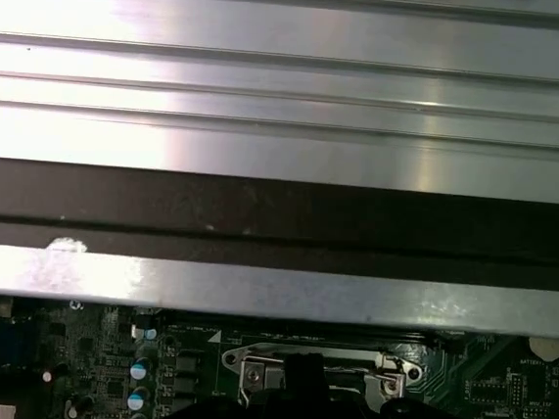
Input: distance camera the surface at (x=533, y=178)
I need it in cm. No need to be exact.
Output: Roughly 23cm.
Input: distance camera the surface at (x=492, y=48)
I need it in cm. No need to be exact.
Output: Roughly 23cm.
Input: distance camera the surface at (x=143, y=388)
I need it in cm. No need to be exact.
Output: Roughly 20cm.
